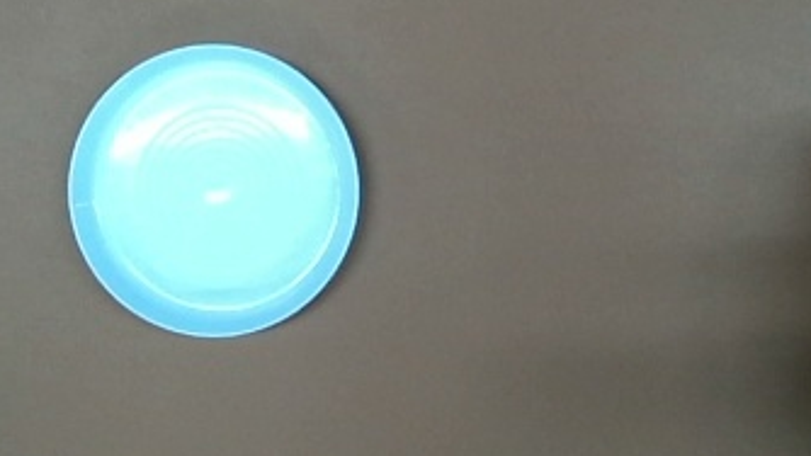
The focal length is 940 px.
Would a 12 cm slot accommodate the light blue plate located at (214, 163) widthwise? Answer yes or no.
no
